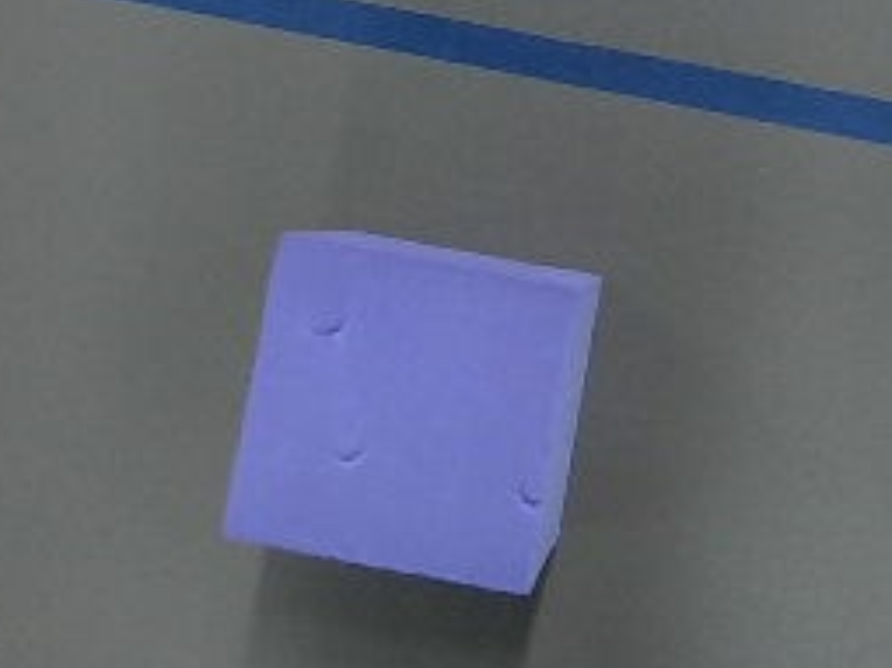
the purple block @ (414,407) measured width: 6.3cm
